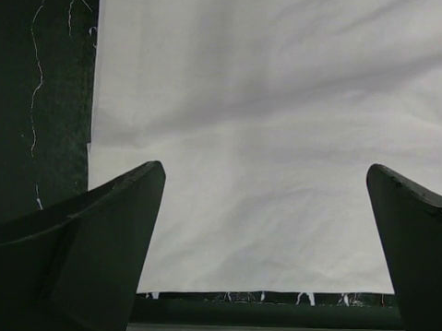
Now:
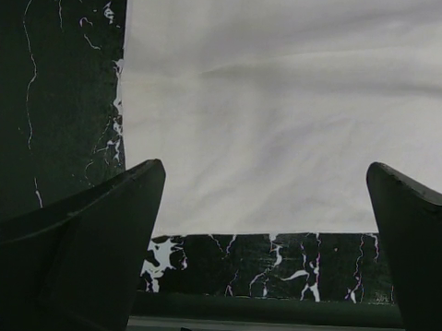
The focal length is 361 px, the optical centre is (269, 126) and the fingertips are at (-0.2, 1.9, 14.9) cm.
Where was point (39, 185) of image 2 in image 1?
[40, 193]
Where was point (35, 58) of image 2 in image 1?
[42, 66]
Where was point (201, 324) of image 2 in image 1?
[198, 329]
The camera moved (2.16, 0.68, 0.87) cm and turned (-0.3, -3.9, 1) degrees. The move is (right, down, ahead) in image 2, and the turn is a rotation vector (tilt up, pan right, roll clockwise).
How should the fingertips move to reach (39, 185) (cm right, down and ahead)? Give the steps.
Match in image 1: (40, 193)
Lens distortion: small
Corrected for the turn = (40, 193) rotated by (0.3, 3.9, -1) degrees = (74, 192)
Disparity in x = 74 − 39 = 35 px
Pixels from centre = 74 − 269 = -195 px
Depth = (focal length × move right − pixels from centre × move ahead) ÷ disparity = (361 × 2.16 − (-195) × 0.87) ÷ 35 = (779.76 − (-169.65)) ÷ 35 = 949.41 ÷ 35 = 27.1 cm
Right of the camera ≈ -17.6 cm
Down from the camera ≈ 4.5 cm
From the fingertips = (right, down, depth) − fingertips = (-17.6, 4.5, 27.1) − (-0.2, 1.9, 14.9) = (-17.4, 2.6, 12.2) cm
Between the fingers? no
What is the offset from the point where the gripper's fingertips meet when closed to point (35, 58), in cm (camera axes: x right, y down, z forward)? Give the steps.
Match in image 1: (42, 66)
Lens distortion: small
Corrected for the turn = (42, 66) rotated by (0.3, 3.9, -1) degrees = (74, 70)
Disparity in x = 74 − 35 = 39 px
Pixels from centre = 74 − 269 = -195 px
Depth = (focal length × move right − pixels from centre × move ahead) ÷ disparity = (361 × 2.16 − (-195) × 0.87) ÷ 39 = (779.76 − (-169.65)) ÷ 39 = 949.41 ÷ 39 = 24.3 cm
Right of the camera ≈ -16.0 cm
Down from the camera ≈ -4.6 cm
From the fingertips = (right, down, depth) − fingertips = (-16.0, -4.6, 24.3) − (-0.2, 1.9, 14.9) = (-15.8, -6.5, 9.4) cm
Between the fingers? no
